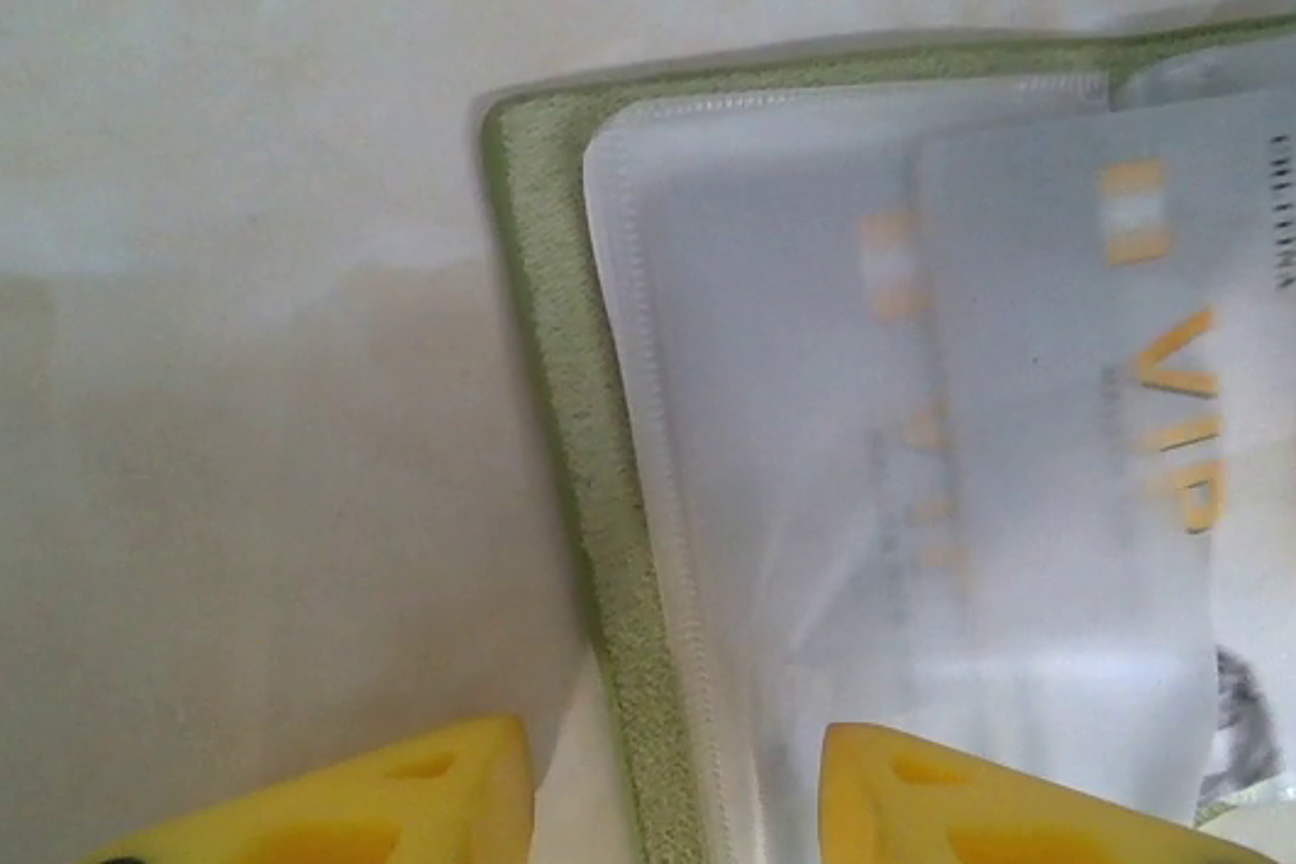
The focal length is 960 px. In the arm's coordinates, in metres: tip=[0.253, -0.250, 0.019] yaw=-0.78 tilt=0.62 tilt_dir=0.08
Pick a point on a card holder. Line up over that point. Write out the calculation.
Card holder: pixel (743, 460)
Going straight down, the gripper lands at: (644, 746)
Offset right in the image ≈ 0.009 m
Offset up in the image ≈ 0.030 m
Image right, in the arm's axes = (cos(yaw), sin(yaw)) = (cos(-0.78), sin(-0.78)) = (0.711, -0.703)
Image up, in the arm's axes = (-sin(yaw), cos(yaw)) = (0.703, 0.711)
Move = offset right * image right + offset up * image up = 0.009 * (0.711, -0.703) + 0.030 * (0.703, 0.711) = (0.027, 0.015) m
Target = tip + move = (0.253, -0.250) + (0.027, 0.015) = (0.280, -0.235) m
Distance to move = sqrt(0.027^2 + 0.015^2) = 0.031 m
Already lined up (within 0.02 m)? 0.031 >= 0.02, so no
